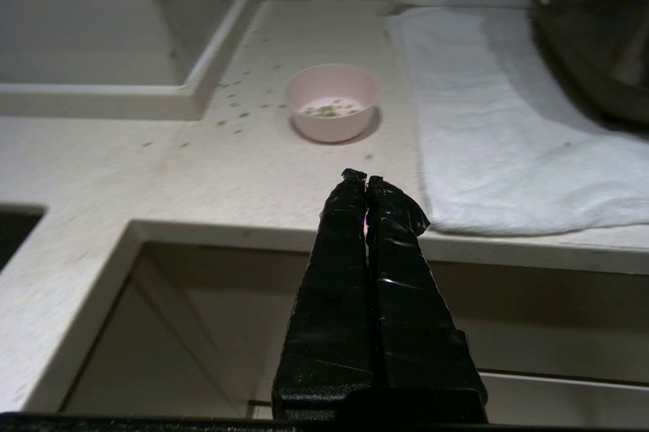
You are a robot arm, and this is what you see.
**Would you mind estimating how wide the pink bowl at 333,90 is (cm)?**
11.6

